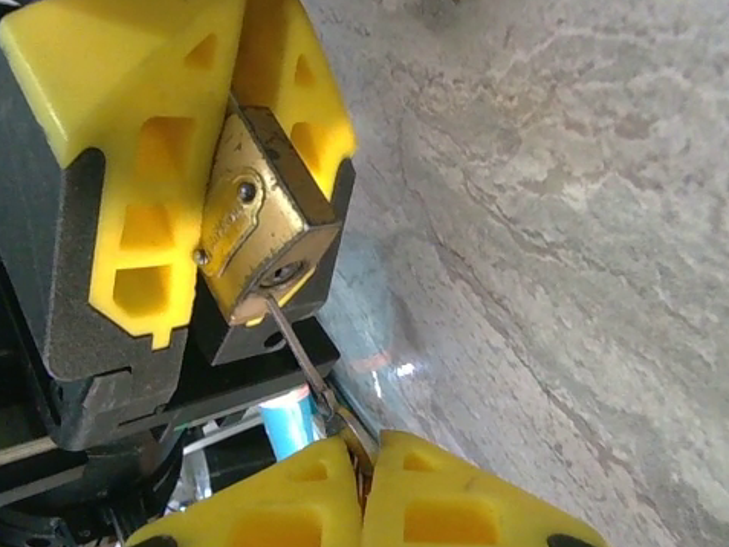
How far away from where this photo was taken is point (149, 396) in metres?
0.111

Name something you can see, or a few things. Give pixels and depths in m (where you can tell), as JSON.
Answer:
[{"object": "small brass padlock", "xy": [257, 225], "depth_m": 0.095}, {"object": "thin silvery key", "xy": [298, 350]}]

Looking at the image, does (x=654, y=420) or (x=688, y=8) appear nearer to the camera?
(x=688, y=8)

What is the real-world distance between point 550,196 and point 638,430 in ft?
0.129

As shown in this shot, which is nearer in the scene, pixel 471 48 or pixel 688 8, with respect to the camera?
pixel 688 8

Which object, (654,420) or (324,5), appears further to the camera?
(324,5)

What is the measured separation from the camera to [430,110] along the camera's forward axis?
12.2 cm

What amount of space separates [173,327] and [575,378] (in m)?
0.072

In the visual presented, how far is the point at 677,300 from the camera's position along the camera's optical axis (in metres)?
0.078

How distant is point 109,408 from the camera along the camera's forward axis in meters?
0.106

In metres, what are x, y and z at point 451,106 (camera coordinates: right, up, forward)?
(0.017, 0.032, 0.114)

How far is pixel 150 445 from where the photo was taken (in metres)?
0.140

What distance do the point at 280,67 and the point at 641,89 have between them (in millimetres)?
58

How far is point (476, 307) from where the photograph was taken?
13.3cm

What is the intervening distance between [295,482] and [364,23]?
104 millimetres

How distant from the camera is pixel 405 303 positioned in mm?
174

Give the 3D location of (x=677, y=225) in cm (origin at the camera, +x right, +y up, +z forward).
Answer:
(3.9, 0.6, 7.4)

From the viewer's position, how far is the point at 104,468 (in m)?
0.138
